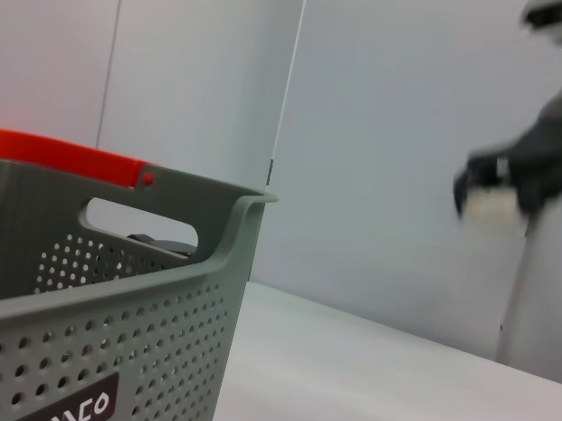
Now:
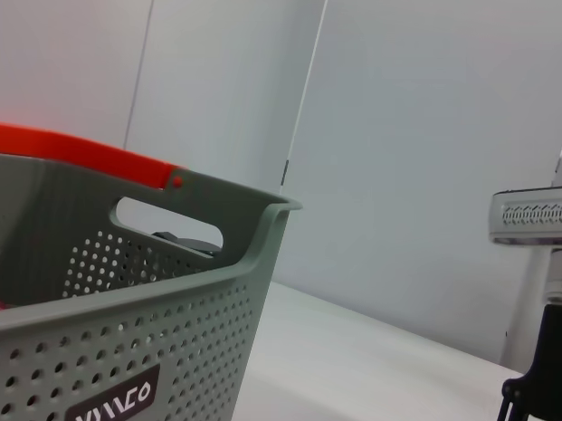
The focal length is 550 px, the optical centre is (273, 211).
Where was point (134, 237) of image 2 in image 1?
[105, 240]
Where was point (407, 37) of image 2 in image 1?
[390, 30]
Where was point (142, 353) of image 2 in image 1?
[96, 361]
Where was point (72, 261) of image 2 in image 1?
[42, 267]
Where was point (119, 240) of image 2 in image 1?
[90, 243]
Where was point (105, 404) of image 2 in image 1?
[54, 418]
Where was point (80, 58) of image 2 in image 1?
[44, 53]
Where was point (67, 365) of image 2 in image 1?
[3, 376]
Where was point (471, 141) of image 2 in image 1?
[457, 134]
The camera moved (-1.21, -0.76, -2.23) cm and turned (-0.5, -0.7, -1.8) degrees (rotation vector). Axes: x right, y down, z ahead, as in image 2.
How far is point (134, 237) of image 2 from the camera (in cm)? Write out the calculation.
Match in image 1: (105, 240)
Lens distortion: small
With the camera's turn undone = (105, 240) rotated by (0.5, 0.7, 1.8) degrees = (112, 230)
Disparity in x = 112 - 134 = -22 px
Pixels from centre = 112 - 273 = -161 px
Depth = (focal length × move right - pixels from centre × move ahead) / disparity = (550 × (-1.21) - (-161) × (-2.23)) / (-22) = (-665.5 - 359.03) / (-22) = -1024.53 / (-22) = 46.6 cm
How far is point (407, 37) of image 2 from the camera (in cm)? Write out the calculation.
Match in image 1: (390, 30)
Lens distortion: small
With the camera's turn undone = (390, 30) rotated by (0.5, 0.7, 1.8) degrees = (403, 28)
Disparity in y = 28 - 37 = -9 px, too small to triangulate
Estimated depth ≈ 85.0 cm
